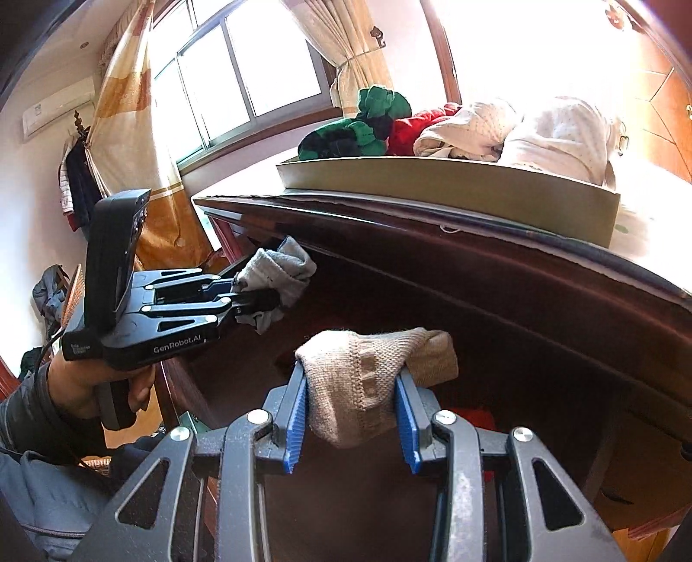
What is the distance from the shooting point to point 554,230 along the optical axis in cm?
10.1

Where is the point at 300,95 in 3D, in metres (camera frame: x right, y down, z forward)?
(-0.287, -1.222, 1.253)

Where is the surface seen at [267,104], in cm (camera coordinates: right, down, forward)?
(-53.6, -127.6, 135.8)

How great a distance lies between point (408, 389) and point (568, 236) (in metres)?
0.109

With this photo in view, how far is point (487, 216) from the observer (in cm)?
12.6

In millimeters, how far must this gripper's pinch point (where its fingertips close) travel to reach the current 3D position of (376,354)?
30

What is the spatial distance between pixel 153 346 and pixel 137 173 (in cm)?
219.3

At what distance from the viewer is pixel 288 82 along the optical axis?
3.968ft

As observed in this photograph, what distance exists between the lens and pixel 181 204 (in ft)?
5.982

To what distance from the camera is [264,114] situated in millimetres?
1360

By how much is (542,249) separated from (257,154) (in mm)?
1818

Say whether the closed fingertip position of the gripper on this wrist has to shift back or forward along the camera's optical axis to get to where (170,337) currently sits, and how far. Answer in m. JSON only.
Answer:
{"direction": "forward", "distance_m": 0.026}

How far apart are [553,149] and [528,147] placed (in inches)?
0.68

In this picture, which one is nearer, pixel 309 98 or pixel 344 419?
pixel 344 419

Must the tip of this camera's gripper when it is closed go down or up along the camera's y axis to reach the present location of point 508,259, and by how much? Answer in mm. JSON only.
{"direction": "up", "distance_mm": 55}

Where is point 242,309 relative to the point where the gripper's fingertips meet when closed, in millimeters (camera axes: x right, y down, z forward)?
(-88, -27, 78)

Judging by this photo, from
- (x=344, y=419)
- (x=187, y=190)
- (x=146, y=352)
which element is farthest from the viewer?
(x=187, y=190)

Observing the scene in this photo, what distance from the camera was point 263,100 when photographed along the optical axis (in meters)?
1.340

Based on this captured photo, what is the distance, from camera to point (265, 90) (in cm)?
128.3

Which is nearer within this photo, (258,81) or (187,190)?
(258,81)

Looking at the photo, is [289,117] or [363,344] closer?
[363,344]

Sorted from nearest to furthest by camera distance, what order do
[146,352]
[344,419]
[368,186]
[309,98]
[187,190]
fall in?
[344,419] → [146,352] → [368,186] → [309,98] → [187,190]

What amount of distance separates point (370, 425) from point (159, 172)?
2.283 m

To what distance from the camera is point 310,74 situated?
3.713ft

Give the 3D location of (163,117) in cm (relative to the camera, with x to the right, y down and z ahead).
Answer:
(-149.4, -145.7, 137.5)

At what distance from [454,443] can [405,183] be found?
15.3 centimetres

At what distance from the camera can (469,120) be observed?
7.66 inches
